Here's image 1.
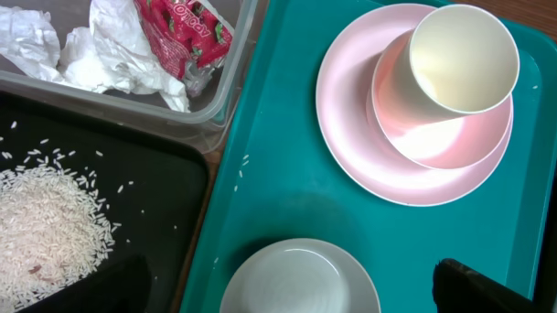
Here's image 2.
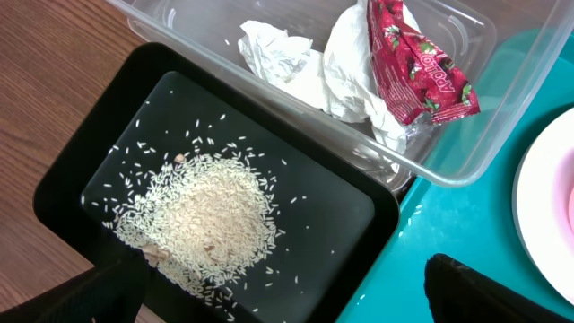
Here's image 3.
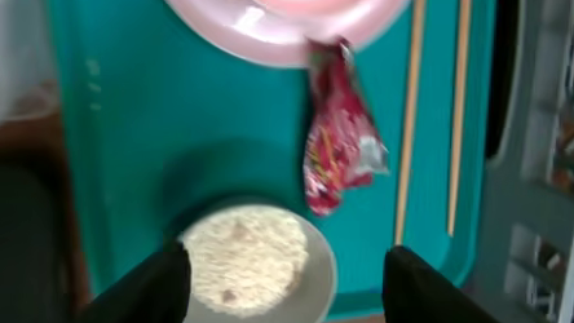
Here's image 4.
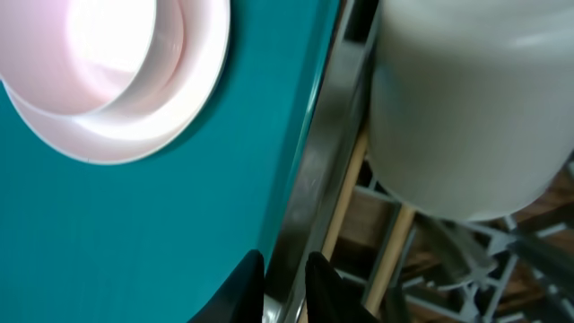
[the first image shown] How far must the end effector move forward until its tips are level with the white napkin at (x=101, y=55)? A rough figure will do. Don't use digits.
one hundred sixty-seven millimetres
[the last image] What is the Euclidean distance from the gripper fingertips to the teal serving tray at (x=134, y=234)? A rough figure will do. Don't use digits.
one hundred seventy-six millimetres
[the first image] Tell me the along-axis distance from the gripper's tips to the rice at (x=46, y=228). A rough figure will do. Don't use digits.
one hundred twenty-one millimetres
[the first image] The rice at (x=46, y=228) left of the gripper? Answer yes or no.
yes
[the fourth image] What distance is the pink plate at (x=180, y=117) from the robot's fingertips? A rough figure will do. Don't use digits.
one hundred thirty-five millimetres
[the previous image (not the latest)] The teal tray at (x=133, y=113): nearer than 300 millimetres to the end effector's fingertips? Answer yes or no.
yes
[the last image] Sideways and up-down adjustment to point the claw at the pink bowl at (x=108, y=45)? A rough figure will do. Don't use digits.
one hundred twenty-seven millimetres to the left, sixty millimetres up
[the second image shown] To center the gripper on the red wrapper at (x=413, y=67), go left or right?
right
